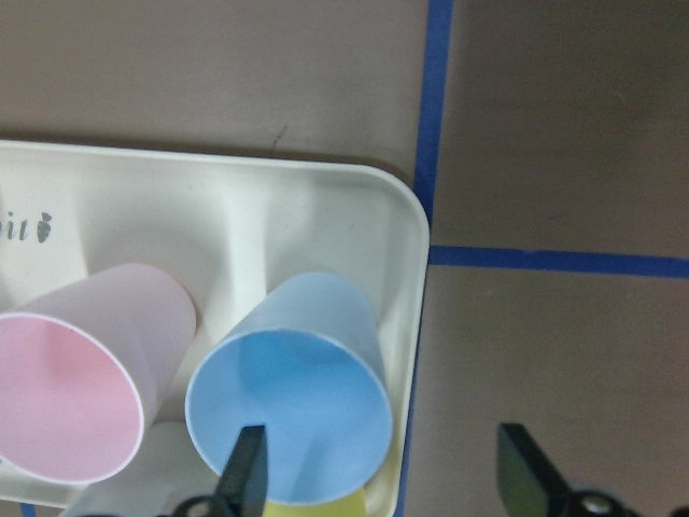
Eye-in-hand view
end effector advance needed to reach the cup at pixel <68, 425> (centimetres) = 3.8
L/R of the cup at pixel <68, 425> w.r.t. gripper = left
